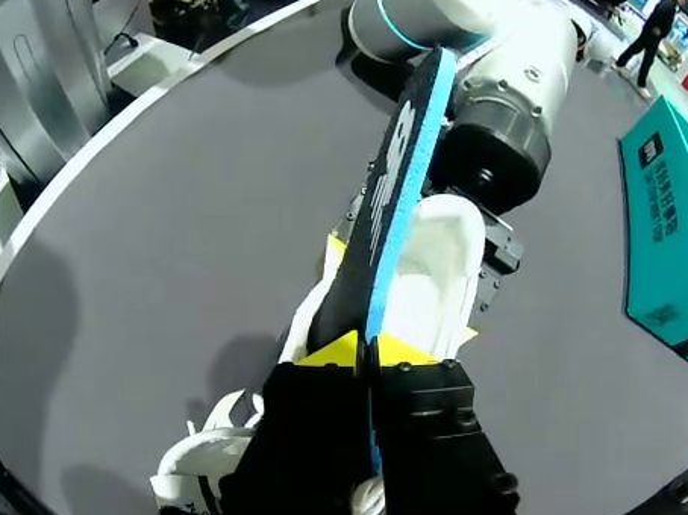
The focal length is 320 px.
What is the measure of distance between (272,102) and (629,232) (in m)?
0.505

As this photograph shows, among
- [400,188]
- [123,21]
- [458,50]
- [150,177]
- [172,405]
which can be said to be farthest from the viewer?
[123,21]

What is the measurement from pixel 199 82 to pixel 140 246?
223 mm

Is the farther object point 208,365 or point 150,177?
point 150,177

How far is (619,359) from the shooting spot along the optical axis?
0.818 ft

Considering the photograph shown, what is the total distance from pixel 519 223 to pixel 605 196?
0.650ft

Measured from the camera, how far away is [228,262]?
250 mm

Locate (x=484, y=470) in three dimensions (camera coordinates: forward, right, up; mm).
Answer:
(57, 31, -51)

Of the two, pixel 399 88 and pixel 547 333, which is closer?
pixel 547 333

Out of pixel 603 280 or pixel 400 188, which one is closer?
pixel 400 188

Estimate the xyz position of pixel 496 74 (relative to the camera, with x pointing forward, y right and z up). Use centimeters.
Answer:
(20.3, 12.0, 14.2)

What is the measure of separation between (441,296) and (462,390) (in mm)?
95

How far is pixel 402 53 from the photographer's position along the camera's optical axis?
291 mm

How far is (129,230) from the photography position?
247 millimetres

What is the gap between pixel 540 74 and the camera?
0.197 meters

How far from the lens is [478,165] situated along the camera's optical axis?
0.174 meters

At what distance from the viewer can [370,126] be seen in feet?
1.066

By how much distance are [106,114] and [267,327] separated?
0.669 meters

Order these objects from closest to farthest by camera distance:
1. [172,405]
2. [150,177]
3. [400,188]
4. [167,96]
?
[400,188]
[172,405]
[150,177]
[167,96]

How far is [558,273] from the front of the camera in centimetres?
28.3

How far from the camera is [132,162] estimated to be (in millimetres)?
274

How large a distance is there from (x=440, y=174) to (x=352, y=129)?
0.152 metres

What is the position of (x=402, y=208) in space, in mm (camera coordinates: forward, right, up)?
(104, 19, 16)
